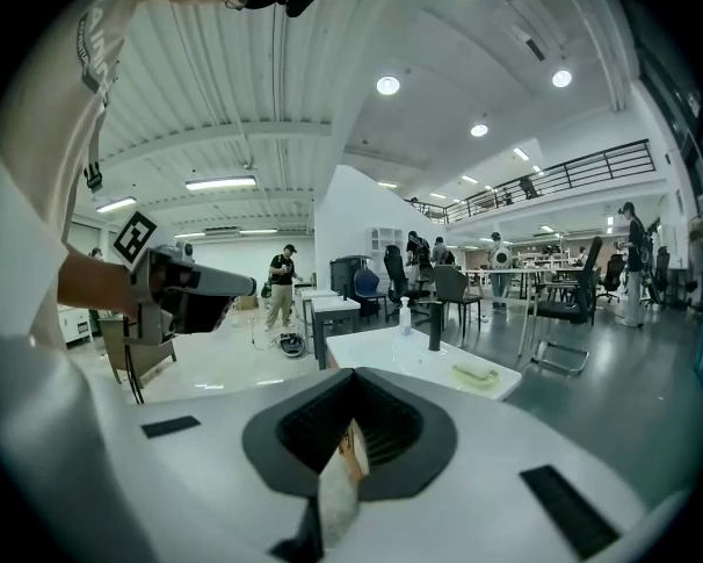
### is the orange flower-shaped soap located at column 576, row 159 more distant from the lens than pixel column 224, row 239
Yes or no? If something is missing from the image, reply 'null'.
null

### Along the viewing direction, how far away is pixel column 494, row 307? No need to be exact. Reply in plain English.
I'd say 2.9 meters.

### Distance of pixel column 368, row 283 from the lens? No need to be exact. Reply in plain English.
Looks like 2.8 meters.

